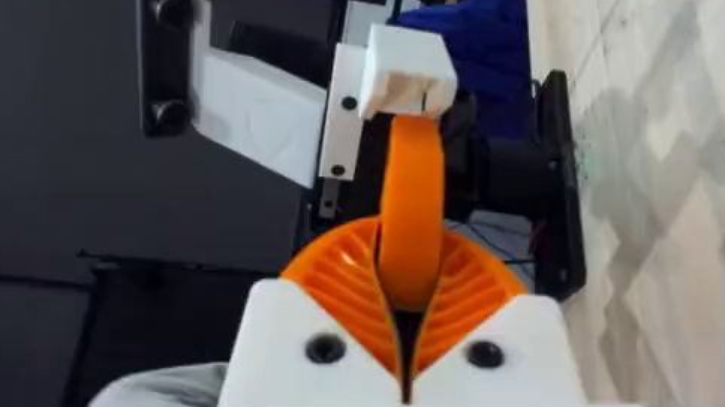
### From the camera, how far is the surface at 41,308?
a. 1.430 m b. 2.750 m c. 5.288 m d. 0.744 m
a

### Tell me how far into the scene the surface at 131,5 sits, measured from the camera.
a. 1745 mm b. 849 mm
a

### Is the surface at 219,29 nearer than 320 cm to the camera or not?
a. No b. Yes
b

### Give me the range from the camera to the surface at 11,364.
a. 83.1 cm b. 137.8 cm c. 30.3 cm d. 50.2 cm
b

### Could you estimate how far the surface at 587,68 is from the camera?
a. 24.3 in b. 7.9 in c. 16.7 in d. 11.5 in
c

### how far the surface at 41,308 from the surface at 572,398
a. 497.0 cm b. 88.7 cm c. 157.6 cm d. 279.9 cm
c

